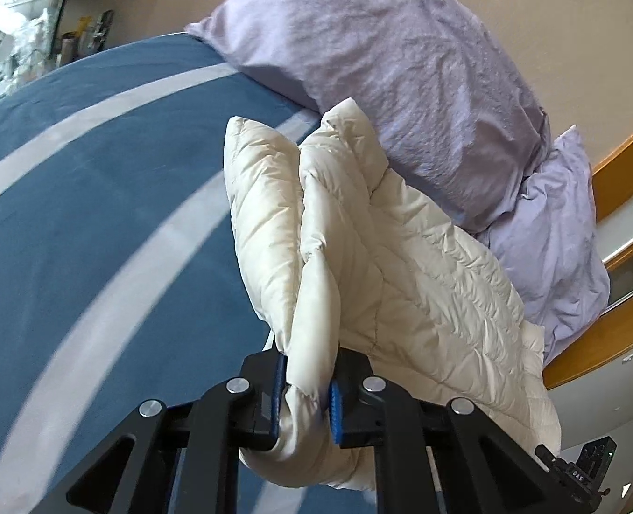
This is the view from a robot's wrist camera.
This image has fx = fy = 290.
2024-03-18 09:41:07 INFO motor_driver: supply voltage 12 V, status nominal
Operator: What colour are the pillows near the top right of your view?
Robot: Light purple
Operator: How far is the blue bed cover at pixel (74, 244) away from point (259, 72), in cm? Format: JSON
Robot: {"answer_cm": 31.3}
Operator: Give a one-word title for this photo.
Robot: Bedding
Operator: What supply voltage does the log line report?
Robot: 12 V
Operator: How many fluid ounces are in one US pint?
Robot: 16 fluid ounces
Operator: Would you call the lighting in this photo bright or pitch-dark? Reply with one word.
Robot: Bright
